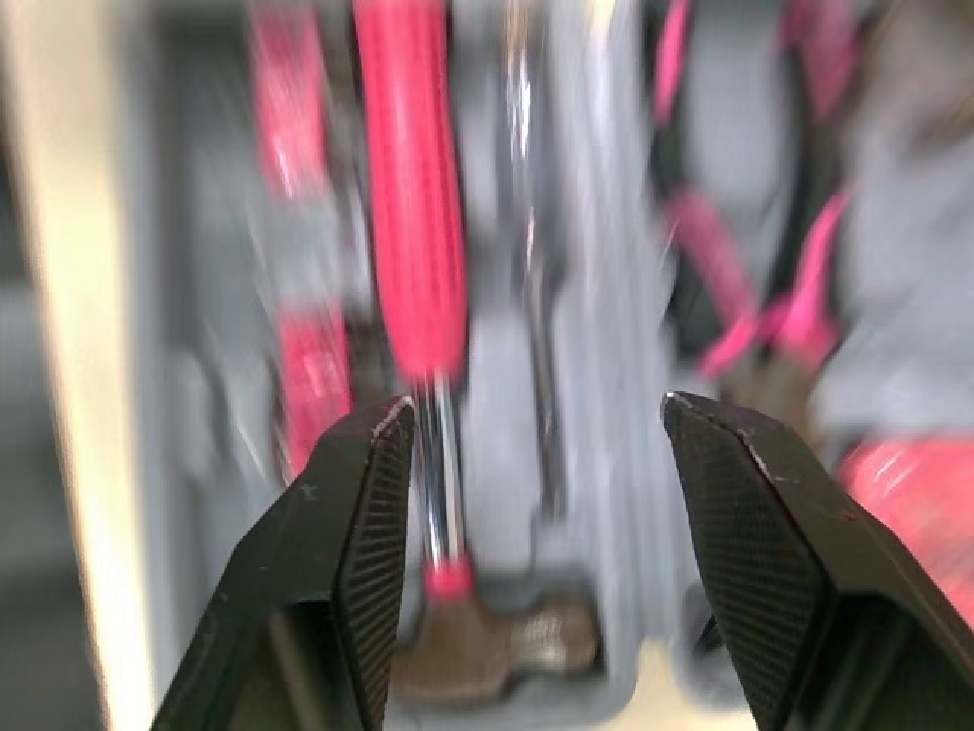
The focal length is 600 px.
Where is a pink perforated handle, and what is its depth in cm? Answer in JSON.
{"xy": [401, 31], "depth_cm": 15.9}
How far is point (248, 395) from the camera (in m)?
0.163
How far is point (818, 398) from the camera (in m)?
0.170
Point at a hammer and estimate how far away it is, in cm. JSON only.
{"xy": [467, 651], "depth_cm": 15.9}
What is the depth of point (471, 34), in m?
0.169
